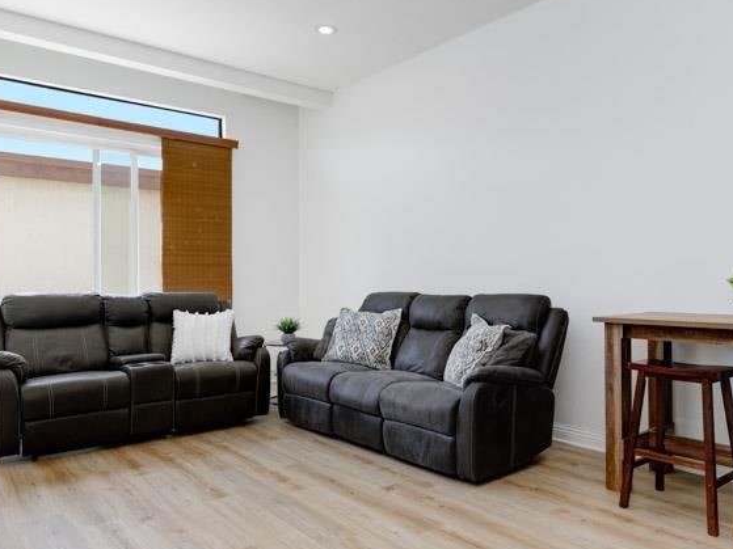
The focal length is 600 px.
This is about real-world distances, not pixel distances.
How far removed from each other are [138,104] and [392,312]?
3.14 meters

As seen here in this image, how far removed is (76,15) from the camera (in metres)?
4.42

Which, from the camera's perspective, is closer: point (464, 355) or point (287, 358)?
point (464, 355)

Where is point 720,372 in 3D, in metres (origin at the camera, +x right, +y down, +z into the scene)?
(1.57, 0.44, 2.51)

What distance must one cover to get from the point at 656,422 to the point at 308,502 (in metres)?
1.81

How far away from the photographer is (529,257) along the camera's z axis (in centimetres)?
408

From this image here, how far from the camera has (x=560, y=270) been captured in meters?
3.88

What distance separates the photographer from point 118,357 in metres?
4.44

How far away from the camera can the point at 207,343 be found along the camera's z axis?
4568 millimetres

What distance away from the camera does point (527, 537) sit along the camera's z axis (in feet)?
7.86

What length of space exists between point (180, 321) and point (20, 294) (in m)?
1.28

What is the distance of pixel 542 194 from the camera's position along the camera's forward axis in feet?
13.2

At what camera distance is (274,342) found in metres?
5.70

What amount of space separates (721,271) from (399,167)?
9.36ft

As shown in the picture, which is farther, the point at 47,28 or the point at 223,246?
the point at 223,246

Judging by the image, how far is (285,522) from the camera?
2636 mm

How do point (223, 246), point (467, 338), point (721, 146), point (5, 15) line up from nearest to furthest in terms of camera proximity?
point (721, 146)
point (467, 338)
point (5, 15)
point (223, 246)

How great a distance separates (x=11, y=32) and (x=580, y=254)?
13.7 ft

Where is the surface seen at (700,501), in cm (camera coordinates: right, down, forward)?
(164, 111, 275)

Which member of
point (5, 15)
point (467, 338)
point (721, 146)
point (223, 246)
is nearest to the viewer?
point (721, 146)

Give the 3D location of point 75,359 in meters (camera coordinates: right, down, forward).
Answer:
(-2.02, 0.61, 4.31)

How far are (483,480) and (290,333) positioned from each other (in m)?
2.62

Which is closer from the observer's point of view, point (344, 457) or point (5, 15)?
point (344, 457)
